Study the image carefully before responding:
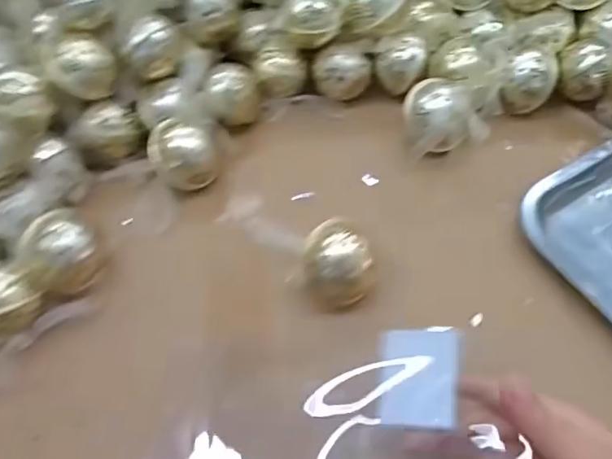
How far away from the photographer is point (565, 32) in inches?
19.36

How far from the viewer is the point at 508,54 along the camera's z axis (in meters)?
0.484

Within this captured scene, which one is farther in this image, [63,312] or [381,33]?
[381,33]

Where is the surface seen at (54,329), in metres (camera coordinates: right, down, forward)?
(-0.188, 0.075, 0.412)

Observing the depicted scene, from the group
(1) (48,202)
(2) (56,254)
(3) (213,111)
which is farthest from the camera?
(3) (213,111)

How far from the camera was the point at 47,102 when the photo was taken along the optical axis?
46.1cm

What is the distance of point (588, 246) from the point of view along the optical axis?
41.3cm

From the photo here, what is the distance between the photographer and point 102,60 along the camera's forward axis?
45.5 centimetres

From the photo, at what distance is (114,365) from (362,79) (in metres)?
0.322

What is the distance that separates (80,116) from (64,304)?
0.168 meters

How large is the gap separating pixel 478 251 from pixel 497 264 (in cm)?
1.8

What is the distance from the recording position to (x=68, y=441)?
0.396 m

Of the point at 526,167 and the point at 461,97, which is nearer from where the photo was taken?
the point at 461,97

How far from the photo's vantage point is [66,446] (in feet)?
1.294

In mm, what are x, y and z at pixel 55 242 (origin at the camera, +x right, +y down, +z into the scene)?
(-180, 9, 396)

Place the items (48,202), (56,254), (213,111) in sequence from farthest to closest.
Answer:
(213,111) > (48,202) > (56,254)

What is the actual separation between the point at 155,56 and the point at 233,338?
24.9cm

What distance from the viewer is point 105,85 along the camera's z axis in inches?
18.44

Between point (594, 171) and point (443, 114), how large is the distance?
0.130 meters

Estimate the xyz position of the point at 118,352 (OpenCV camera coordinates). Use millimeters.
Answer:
(-144, 95, 421)

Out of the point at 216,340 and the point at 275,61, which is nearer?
the point at 216,340

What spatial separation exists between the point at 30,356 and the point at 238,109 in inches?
10.33

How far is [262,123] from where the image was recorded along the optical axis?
51.8 cm
